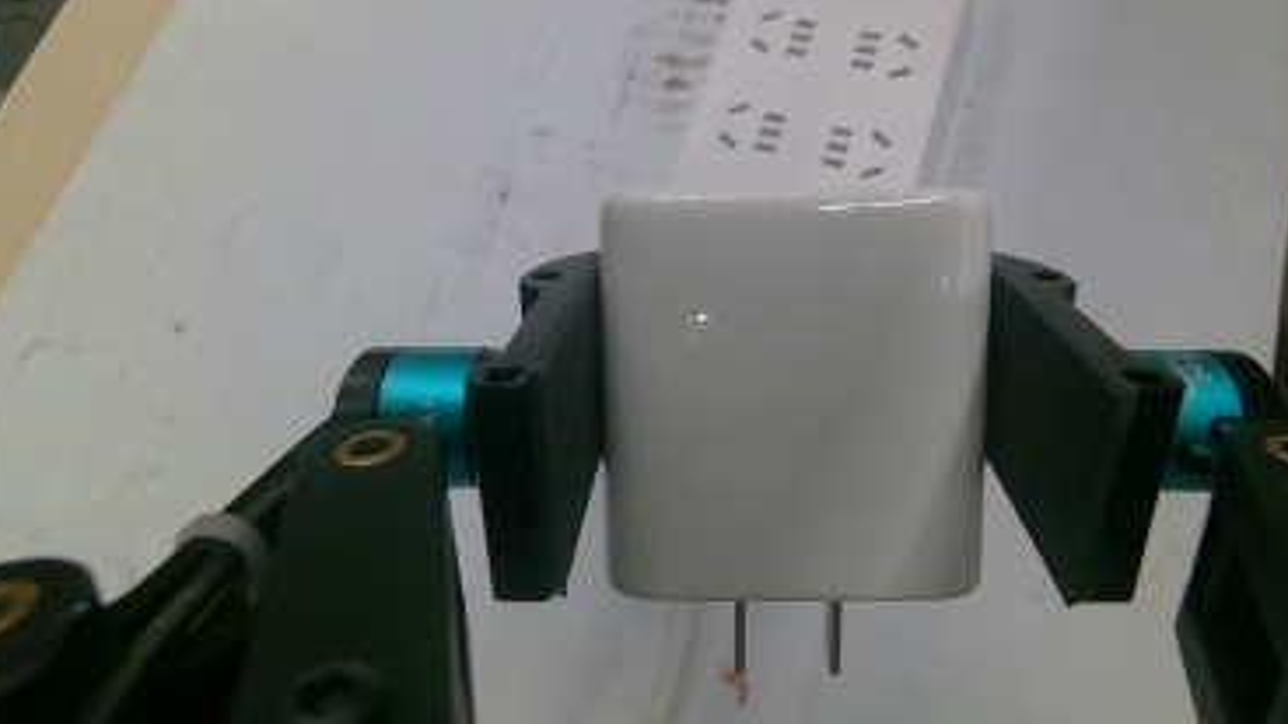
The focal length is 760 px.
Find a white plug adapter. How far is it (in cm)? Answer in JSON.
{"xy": [796, 306], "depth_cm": 9.2}
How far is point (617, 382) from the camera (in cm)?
9.6
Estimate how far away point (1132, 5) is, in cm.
30.7
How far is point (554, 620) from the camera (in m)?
0.260
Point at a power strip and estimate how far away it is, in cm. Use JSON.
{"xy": [817, 110], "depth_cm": 27.8}
